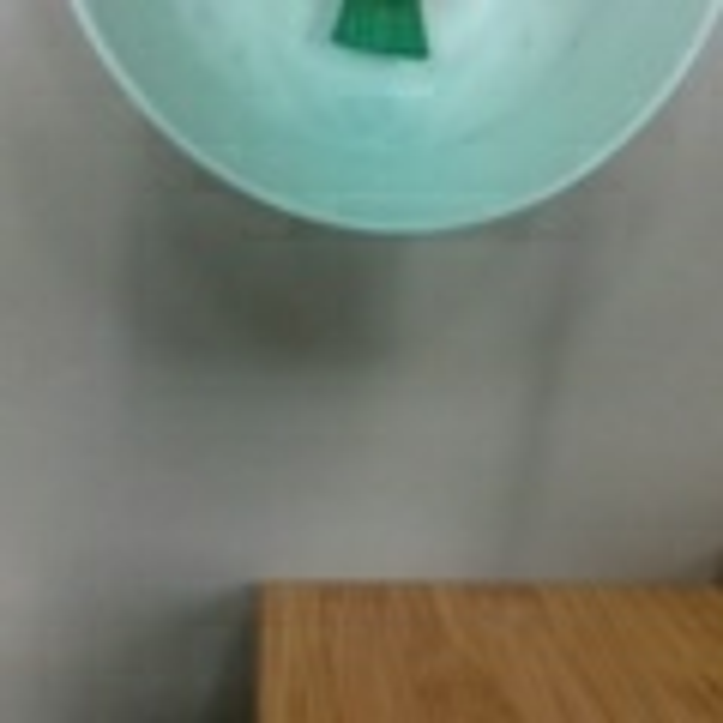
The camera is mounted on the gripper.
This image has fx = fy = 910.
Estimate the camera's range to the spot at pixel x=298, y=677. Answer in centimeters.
21.3
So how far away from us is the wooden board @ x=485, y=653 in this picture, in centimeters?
22.9
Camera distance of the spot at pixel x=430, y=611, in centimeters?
24.5
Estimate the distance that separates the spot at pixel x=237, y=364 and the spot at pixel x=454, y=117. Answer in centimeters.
8.1
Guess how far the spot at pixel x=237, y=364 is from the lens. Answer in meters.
0.233
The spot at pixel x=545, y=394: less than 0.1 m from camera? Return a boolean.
False
